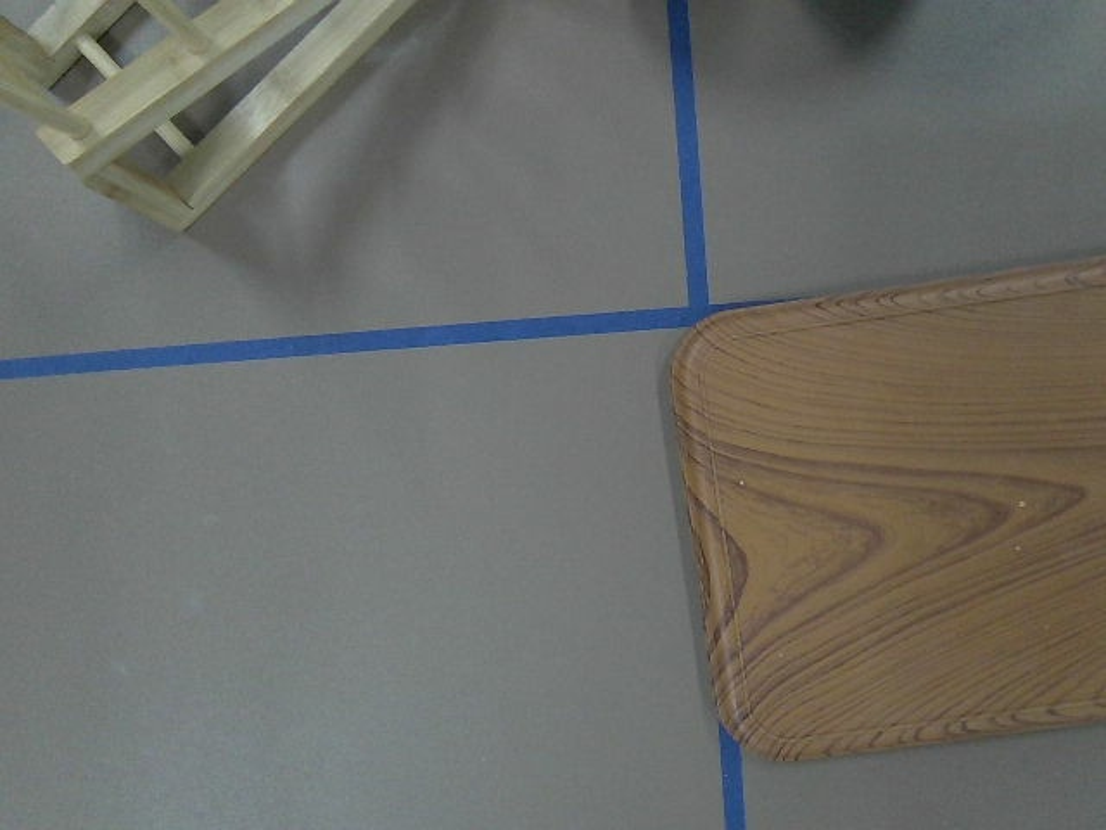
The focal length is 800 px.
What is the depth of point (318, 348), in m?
0.405
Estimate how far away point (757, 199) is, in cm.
39.3
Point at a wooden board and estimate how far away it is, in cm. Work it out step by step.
Location: (892, 453)
Edges: (884, 292), (945, 739)
Apparent span = √((945 − 884)² + (739 − 292)²) = 451 px
True span ≈ 21.3 cm
Distance from the camera = focal length × true span ÷ apparent span = 800 × 21.3 ÷ 451 = 37.8 cm
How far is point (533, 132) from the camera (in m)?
0.399
